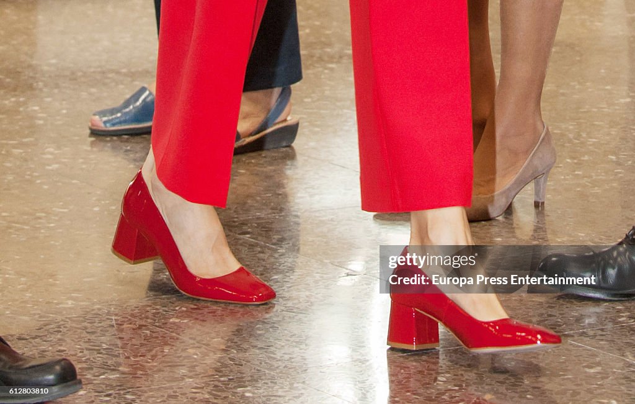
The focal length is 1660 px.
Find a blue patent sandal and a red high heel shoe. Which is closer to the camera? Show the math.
Blue patent sandal: at (270, 130), depth ≈ 289.5 cm
Red high heel shoe: at (463, 326), depth ≈ 196.2 cm
Compare the depths: 196.2 < 289.5
Closer: red high heel shoe
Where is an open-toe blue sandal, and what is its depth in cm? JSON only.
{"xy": [128, 115], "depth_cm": 299.5}
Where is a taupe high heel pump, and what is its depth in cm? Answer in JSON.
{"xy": [518, 183], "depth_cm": 251.1}
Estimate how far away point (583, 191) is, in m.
2.600
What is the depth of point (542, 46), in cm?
247.6
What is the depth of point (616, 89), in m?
3.310
